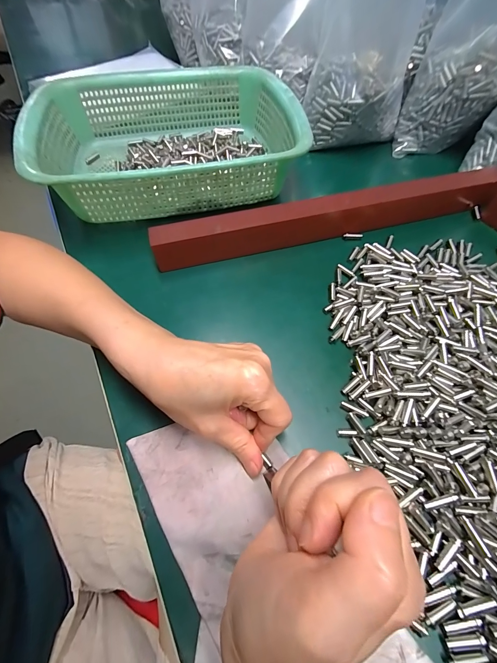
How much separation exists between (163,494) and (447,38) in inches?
22.69

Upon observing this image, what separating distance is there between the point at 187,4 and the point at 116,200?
0.486 metres

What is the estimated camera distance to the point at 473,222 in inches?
13.26

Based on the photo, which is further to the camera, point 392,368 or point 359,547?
point 392,368

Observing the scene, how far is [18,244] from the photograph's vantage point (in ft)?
0.848

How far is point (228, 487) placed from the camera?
0.201 meters

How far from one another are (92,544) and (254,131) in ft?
1.826

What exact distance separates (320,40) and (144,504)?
571 mm

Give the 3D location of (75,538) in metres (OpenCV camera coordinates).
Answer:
(-0.182, 0.218, 0.316)

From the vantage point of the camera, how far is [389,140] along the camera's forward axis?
427 mm

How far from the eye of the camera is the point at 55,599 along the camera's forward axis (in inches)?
10.66

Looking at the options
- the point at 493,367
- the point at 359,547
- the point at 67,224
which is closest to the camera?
the point at 359,547

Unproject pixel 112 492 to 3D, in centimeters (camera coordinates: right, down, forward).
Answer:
(-15.2, 17.8, 33.3)

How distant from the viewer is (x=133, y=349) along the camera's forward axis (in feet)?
0.622

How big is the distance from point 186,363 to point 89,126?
40.6 centimetres

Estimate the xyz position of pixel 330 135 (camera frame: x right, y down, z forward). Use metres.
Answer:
(0.114, -0.274, 0.398)

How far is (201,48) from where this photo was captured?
48.4 cm

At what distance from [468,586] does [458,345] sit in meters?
0.159

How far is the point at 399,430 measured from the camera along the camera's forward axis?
211 millimetres

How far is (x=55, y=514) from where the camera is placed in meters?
0.322

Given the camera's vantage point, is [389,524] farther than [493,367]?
No

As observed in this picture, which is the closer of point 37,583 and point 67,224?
point 37,583

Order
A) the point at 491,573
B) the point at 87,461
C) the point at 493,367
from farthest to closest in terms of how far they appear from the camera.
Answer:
the point at 87,461 > the point at 493,367 > the point at 491,573
